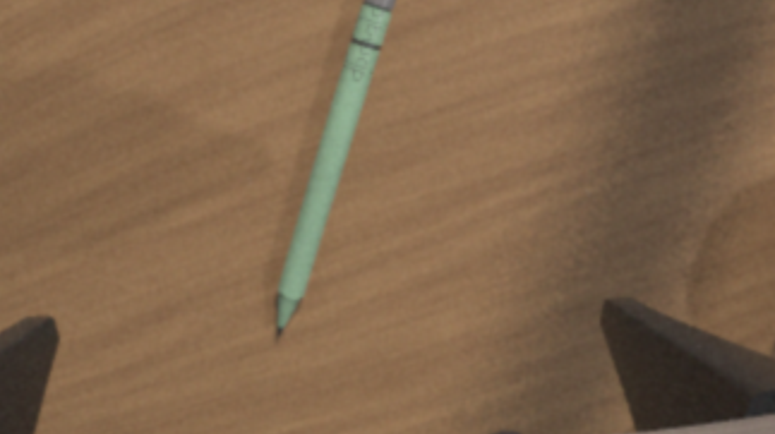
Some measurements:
Tool frame: the pen's up/down offset from the tool axis?
Up by 11 mm
Gripper pointing at point (178, 348) with under 50 mm of offset from its axis?
Options: Yes | No
No
How far does the hand need to go straight ahead to be even with the pen?
Options: 24 mm | 74 mm | 42 mm
74 mm
Looking at the image, how far left or right of the fingertips is the pen?
Right by 3 mm
